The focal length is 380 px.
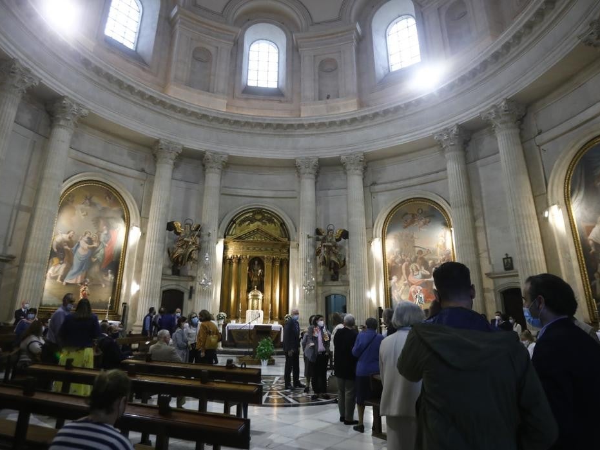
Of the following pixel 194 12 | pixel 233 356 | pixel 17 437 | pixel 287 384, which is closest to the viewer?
pixel 17 437

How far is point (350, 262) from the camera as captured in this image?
52.0 ft

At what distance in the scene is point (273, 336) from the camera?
1311 centimetres

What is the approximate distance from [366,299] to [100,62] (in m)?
13.4

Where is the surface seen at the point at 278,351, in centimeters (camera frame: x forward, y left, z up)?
(1336, 76, -443)

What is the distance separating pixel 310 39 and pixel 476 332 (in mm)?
20017

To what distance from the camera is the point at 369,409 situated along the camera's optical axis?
22.7 feet

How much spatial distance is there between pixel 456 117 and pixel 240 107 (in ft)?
31.7

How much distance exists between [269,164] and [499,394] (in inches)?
665

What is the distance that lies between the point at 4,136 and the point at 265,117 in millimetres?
9793

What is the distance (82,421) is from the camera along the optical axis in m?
1.86

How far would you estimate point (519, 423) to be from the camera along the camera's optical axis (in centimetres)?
159

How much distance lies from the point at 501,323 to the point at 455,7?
1352cm

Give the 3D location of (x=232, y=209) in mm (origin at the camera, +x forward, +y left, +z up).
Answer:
(17353, 3095, 724)

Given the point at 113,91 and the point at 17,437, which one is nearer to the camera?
the point at 17,437

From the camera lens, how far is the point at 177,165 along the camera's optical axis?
16.8 m

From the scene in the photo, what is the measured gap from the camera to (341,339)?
17.9 feet

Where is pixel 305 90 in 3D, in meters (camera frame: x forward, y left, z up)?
(18.53, -0.26, 6.54)

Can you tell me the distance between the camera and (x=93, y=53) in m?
14.0

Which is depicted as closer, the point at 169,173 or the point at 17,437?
the point at 17,437

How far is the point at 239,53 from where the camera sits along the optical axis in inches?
749

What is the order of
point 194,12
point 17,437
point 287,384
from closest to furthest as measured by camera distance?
1. point 17,437
2. point 287,384
3. point 194,12
